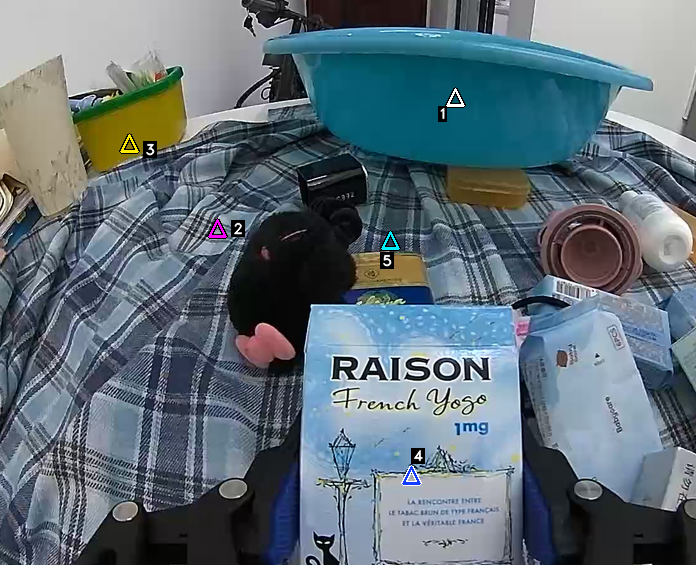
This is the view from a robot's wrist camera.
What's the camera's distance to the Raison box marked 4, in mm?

81 mm

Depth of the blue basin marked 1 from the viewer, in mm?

210 mm

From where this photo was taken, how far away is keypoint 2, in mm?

262 mm

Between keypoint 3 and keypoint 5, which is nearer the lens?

Keypoint 5

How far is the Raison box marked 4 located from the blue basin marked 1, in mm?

210 mm

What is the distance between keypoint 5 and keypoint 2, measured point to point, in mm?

121 mm

